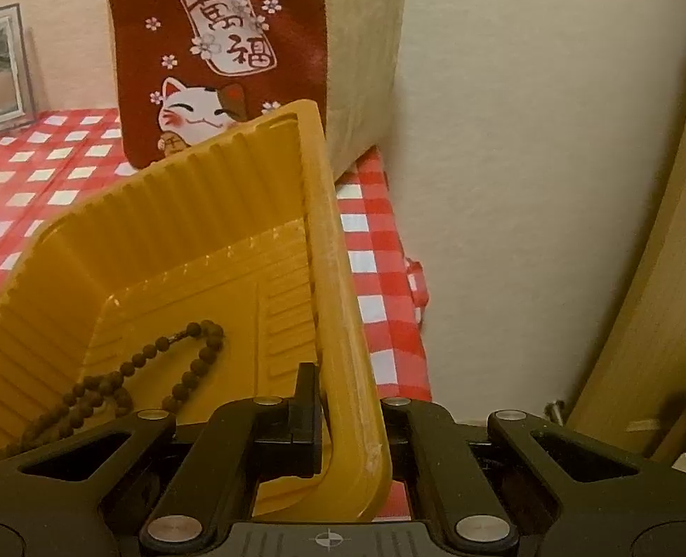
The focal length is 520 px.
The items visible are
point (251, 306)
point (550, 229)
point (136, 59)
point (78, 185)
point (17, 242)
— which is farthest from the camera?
point (550, 229)

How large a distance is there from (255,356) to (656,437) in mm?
971

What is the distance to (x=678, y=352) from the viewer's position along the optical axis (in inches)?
29.02

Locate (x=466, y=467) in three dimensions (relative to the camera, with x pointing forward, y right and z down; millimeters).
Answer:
(75, 19, 29)

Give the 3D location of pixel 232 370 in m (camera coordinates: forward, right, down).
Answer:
(0.206, -0.044, 0.037)

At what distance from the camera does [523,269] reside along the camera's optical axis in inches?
32.24

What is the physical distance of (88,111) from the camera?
621mm

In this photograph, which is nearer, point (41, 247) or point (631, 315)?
point (41, 247)

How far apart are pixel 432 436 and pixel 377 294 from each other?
25.9 cm

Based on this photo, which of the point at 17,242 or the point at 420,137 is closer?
the point at 17,242

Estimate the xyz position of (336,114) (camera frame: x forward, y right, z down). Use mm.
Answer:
(386, -4, -124)

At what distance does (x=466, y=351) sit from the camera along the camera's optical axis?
0.92m

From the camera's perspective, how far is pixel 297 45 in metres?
0.35

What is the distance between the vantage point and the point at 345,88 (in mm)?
383

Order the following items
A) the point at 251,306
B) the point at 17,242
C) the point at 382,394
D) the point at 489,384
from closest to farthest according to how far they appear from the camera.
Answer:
1. the point at 251,306
2. the point at 382,394
3. the point at 17,242
4. the point at 489,384

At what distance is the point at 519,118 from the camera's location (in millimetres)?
670

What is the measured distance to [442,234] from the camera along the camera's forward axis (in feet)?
2.55

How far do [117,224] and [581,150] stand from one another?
0.65 m

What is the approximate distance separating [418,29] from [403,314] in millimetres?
433

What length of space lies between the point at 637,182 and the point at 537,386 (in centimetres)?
45.4

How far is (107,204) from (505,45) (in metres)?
0.55

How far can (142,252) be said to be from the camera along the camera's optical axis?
29.4 cm

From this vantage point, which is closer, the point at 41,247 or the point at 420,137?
the point at 41,247
